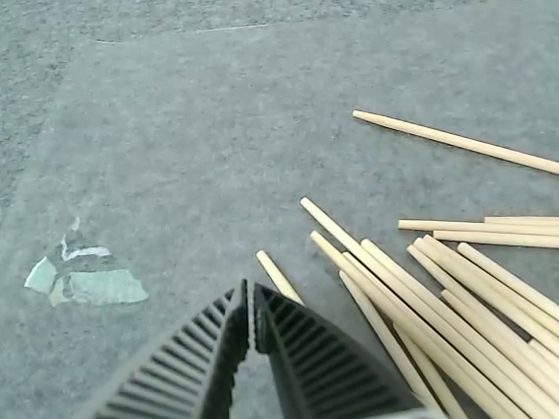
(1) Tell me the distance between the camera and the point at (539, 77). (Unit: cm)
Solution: 27.8
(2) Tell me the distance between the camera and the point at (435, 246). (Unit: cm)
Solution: 21.5
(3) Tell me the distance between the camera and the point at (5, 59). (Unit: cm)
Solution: 35.7
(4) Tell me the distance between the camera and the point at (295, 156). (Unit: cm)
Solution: 26.5
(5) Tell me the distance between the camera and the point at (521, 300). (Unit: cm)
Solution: 19.7
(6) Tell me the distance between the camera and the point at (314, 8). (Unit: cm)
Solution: 34.9
